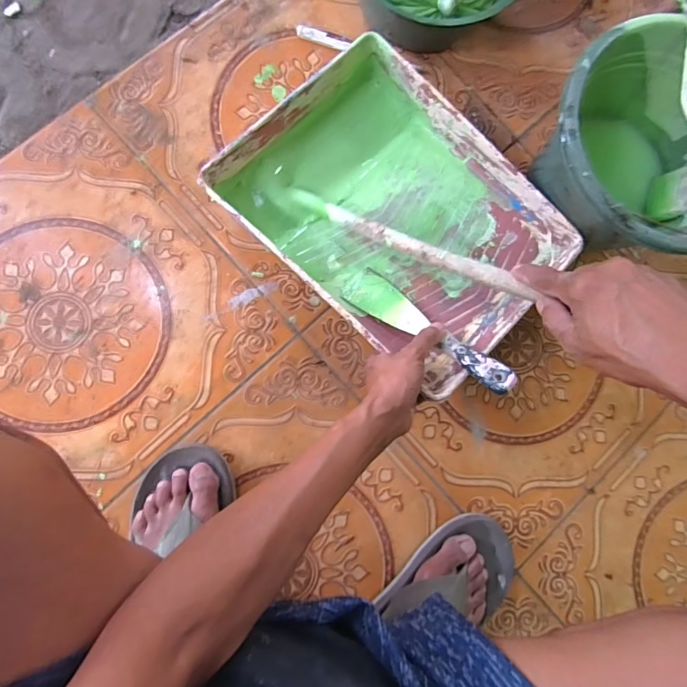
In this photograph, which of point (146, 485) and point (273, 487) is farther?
point (146, 485)

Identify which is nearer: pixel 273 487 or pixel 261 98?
pixel 273 487

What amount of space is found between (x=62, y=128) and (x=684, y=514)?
947 millimetres

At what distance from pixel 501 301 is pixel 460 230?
103 millimetres

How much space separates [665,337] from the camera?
9.83 inches

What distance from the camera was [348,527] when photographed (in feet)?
1.75

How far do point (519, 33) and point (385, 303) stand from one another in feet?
1.54

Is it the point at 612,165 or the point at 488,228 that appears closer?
the point at 488,228

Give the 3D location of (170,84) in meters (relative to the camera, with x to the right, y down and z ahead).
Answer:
(-0.224, -0.338, 0.548)

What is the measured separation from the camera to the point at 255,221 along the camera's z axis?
1.685 feet

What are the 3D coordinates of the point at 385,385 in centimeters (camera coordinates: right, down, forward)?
(3.9, 3.7, 39.1)

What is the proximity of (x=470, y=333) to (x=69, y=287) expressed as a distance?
0.48 m

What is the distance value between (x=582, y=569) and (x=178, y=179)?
0.72 m

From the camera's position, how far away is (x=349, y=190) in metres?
0.53

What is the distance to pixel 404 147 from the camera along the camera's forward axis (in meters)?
0.54

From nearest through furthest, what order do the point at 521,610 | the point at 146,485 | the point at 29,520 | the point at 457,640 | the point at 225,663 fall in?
the point at 29,520, the point at 225,663, the point at 457,640, the point at 146,485, the point at 521,610

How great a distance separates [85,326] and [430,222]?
436mm

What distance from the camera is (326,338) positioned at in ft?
1.78

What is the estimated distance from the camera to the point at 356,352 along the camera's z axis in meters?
0.54

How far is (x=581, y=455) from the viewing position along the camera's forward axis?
0.56 metres

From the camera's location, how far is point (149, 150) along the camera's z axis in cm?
54.1

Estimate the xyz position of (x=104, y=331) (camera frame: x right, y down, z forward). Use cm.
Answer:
(-28.8, -1.6, 52.0)

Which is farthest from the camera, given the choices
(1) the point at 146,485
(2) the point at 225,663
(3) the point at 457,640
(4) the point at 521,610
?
(4) the point at 521,610
